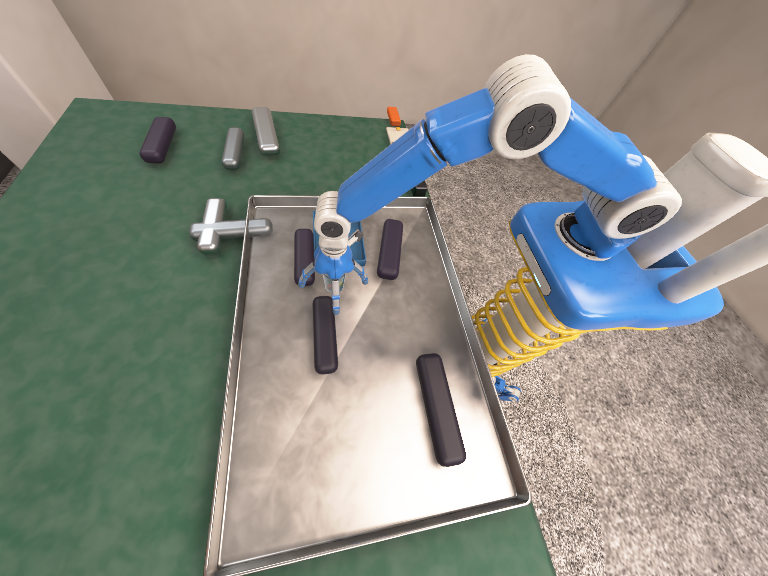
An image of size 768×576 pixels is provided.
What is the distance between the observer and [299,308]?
804mm

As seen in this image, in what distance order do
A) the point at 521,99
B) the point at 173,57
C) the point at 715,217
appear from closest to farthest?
the point at 521,99 → the point at 715,217 → the point at 173,57

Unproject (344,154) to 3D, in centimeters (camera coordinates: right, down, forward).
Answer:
(-17.0, -57.6, 120.5)

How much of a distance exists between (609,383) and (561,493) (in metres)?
0.775

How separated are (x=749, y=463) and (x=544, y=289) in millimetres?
2349

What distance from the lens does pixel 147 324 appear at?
28.57 inches

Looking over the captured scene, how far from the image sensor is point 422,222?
1.055m

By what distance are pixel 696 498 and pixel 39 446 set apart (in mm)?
2689

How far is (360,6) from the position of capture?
2142 millimetres

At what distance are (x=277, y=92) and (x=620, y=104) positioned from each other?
11.740 ft

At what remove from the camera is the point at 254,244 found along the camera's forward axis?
893 millimetres

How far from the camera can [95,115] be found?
1.099 meters

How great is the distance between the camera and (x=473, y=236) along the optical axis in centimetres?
226.8

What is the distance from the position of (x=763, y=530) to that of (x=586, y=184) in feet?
7.991

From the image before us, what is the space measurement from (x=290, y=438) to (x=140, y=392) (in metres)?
0.365

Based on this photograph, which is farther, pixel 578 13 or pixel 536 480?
pixel 578 13

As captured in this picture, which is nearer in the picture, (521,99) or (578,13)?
(521,99)

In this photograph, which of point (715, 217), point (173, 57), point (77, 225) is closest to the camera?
point (715, 217)

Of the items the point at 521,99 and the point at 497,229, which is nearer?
the point at 521,99

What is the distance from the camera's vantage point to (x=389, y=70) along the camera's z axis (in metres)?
2.537

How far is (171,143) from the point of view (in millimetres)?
1082

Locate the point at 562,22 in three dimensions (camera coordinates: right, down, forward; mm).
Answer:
(1549, -2304, 2424)

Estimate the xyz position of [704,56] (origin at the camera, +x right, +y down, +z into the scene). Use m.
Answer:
(2.709, -1.957, 2.361)
